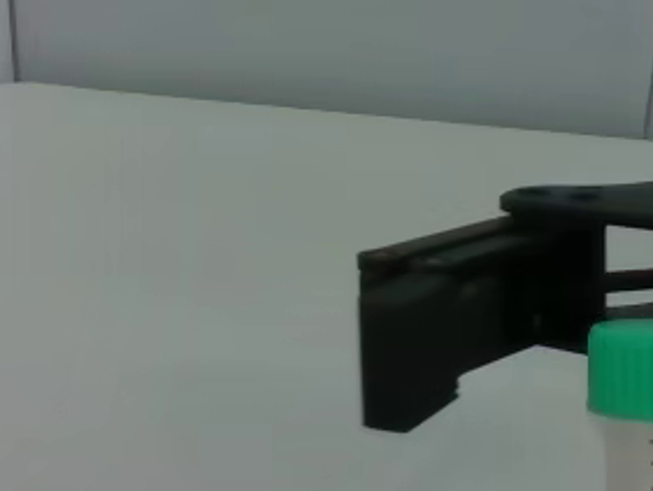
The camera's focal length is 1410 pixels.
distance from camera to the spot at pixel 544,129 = 84.4 cm
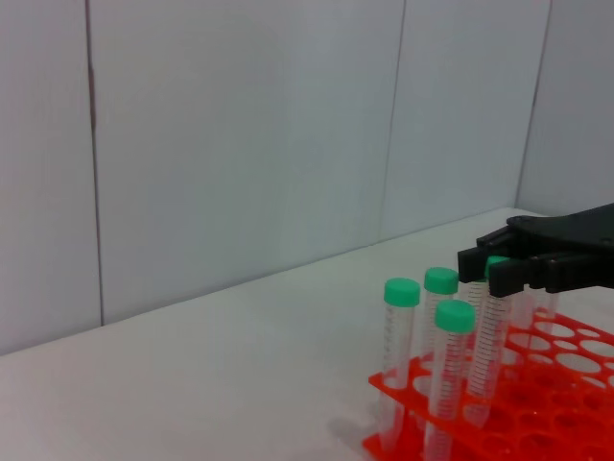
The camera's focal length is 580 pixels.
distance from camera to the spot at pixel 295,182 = 63.3 cm
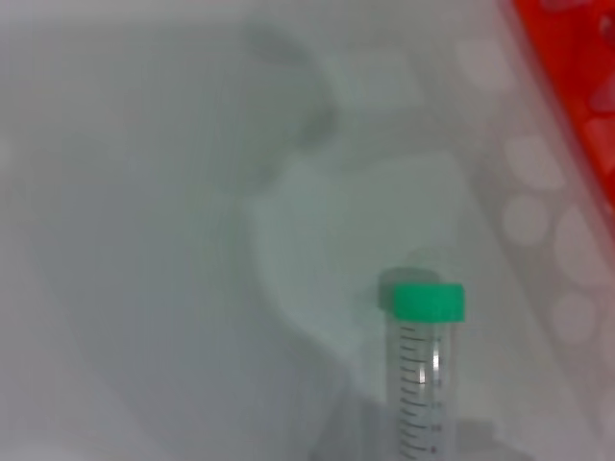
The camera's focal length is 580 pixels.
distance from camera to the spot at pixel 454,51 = 19.3 cm
